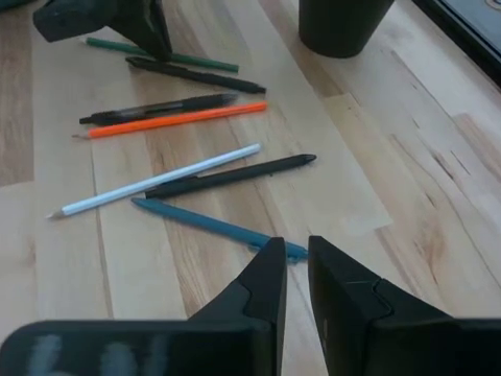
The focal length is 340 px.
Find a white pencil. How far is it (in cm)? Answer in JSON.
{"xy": [88, 204], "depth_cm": 25.1}
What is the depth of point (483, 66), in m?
0.413
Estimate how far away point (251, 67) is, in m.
0.365
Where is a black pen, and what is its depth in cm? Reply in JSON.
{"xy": [196, 183], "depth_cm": 27.0}
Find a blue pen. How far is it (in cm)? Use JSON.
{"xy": [247, 236], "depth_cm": 25.1}
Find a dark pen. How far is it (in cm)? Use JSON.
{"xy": [118, 116], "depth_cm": 29.9}
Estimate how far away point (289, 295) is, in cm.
23.7
